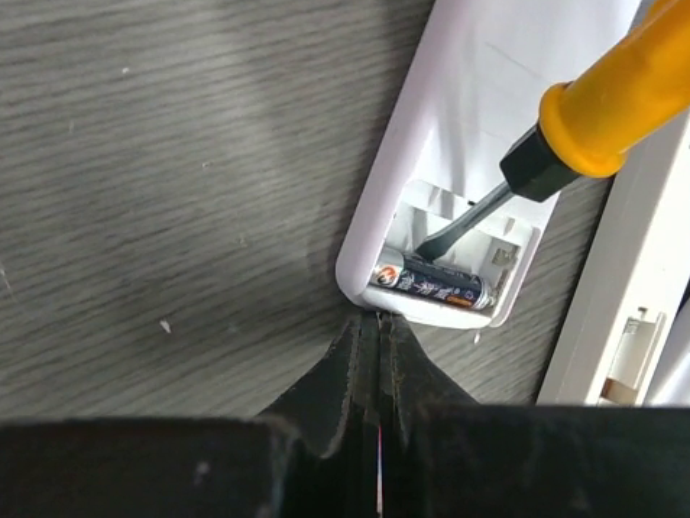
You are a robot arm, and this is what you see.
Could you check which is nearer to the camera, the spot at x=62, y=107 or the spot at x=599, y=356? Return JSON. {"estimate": "spot at x=62, y=107"}
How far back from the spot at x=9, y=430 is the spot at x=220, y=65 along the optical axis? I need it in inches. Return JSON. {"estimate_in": 3.2}
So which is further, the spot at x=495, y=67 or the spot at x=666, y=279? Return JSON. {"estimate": "spot at x=666, y=279"}
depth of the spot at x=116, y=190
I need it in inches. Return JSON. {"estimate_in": 4.5}
